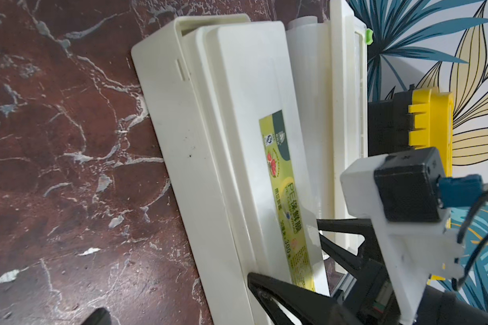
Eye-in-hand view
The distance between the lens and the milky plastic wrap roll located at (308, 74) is 356 millimeters.
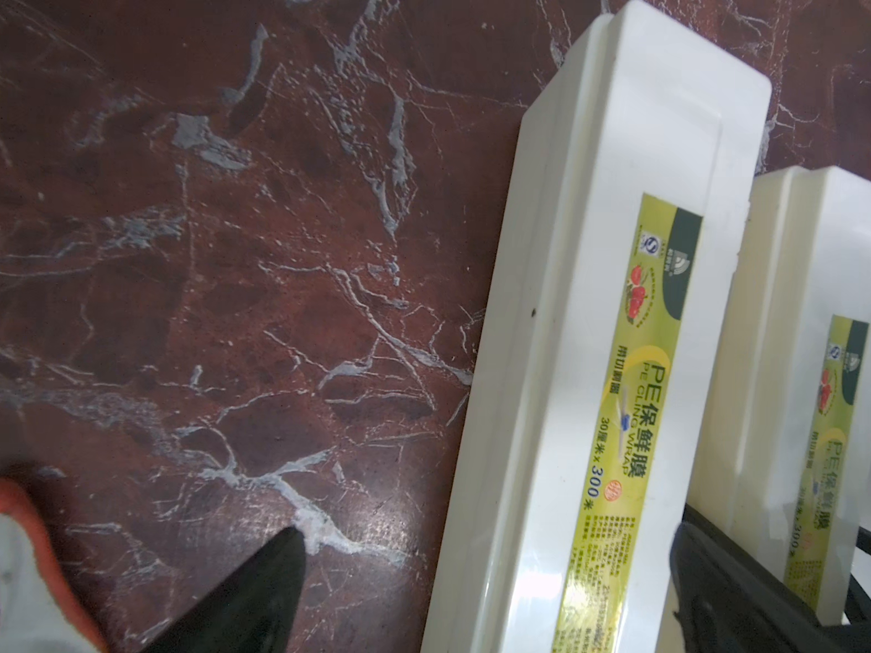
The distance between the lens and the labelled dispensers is 138 millimeters.
